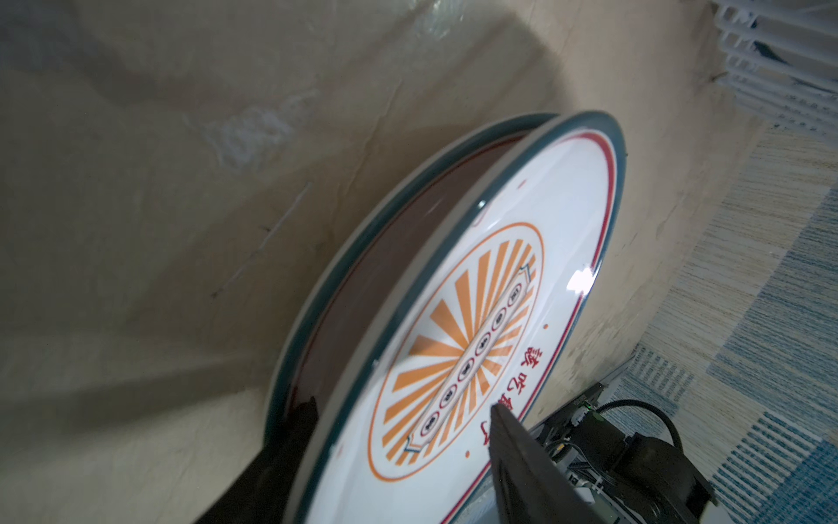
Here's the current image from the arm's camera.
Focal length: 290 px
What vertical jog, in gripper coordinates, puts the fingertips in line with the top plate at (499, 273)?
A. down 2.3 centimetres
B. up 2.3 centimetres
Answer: B
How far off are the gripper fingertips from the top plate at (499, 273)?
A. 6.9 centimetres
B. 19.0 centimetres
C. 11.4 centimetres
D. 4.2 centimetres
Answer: A
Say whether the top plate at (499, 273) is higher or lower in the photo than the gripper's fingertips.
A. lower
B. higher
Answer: B
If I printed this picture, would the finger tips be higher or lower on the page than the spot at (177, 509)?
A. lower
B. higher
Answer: B
